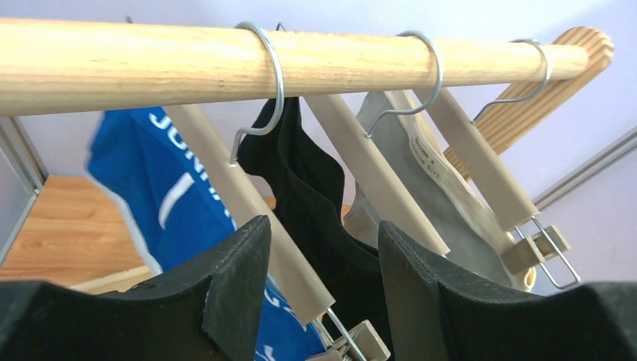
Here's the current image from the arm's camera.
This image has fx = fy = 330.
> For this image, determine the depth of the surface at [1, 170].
21.5 in
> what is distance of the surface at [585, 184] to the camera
31.7 in
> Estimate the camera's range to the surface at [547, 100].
12.0 in
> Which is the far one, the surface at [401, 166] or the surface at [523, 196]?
the surface at [401, 166]
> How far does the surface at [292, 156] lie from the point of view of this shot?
11.3 in
